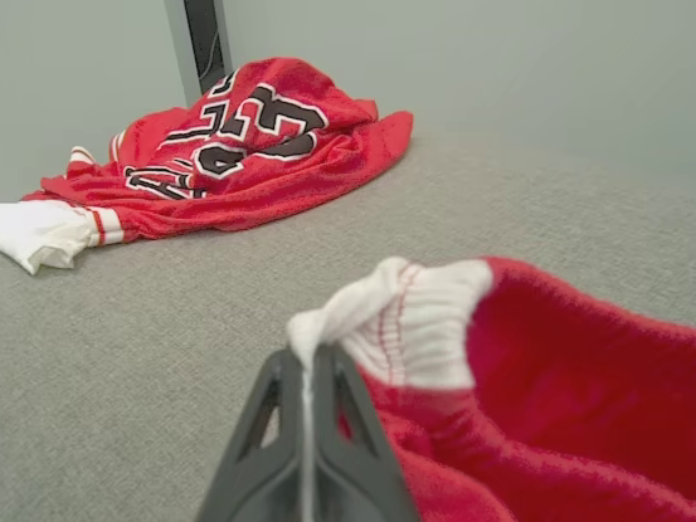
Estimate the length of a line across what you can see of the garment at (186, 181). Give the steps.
True span ≈ 24.4 cm
Endpoints: (20, 263), (355, 99)
Apparent span = √((355 - 20)² + (263 - 99)²) = 373 px
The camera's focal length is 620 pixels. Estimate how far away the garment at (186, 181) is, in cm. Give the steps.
Depth = focal length · true span / apparent span = 620 · 24.4 / 373 = 40.6 cm
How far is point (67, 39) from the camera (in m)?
0.787
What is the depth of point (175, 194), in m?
0.390
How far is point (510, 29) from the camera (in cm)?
71.4
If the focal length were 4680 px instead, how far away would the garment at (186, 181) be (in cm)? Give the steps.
Depth = focal length · true span / apparent span = 4680 · 24.4 / 373 = 306.1 cm
